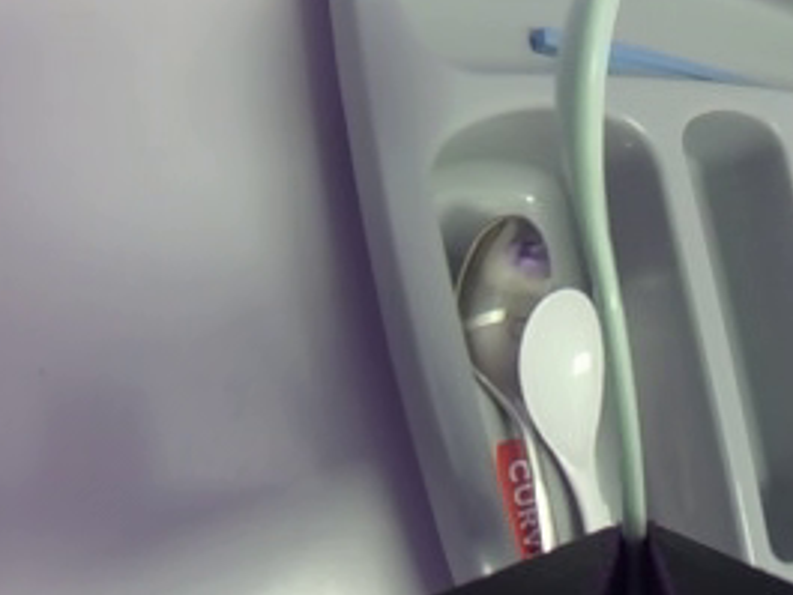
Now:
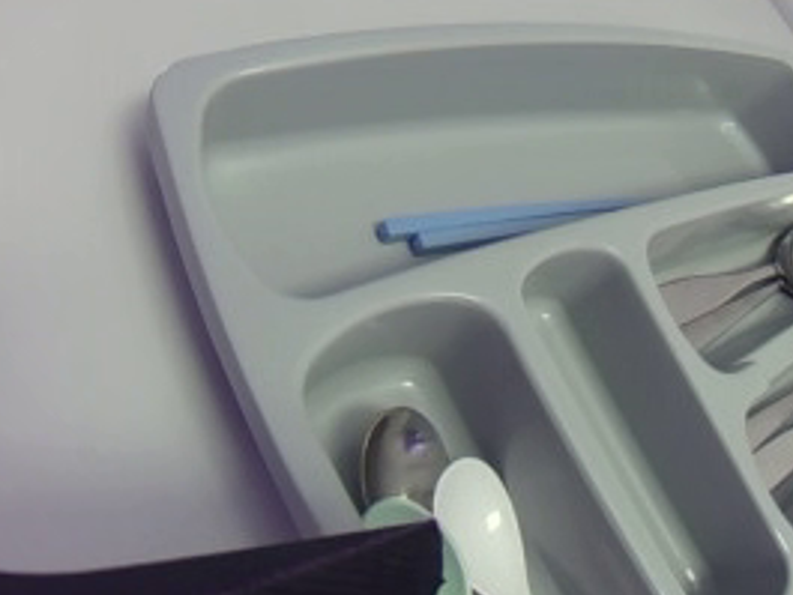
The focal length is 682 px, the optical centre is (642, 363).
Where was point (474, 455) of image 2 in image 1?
[580, 290]
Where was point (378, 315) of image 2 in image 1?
[534, 109]
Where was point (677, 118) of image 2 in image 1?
out of view
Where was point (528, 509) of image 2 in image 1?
[619, 363]
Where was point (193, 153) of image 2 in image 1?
out of view
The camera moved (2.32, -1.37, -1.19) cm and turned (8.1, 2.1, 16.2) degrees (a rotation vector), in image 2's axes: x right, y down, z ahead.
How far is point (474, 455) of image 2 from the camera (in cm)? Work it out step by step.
Same point in image 1: (580, 290)
Lens distortion: small
Corrected for the turn = (580, 290) rotated by (-8.1, -2.1, -16.2) degrees = (551, 409)
Disparity in x = 551 − 474 = 77 px
Pixels from centre = 551 − 642 = -91 px
Depth = (focal length × move right − pixels from centre × move ahead) ÷ disparity = (682 × 2.32 − (-91) × (-1.19)) ÷ 77 = (1582.24 − 108.29) ÷ 77 = 1473.95 ÷ 77 = 19.1 cm
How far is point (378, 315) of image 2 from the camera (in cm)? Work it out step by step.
Same point in image 1: (534, 109)
Lens distortion: too large to triangulate
Depth by eye ≈ 15.3 cm
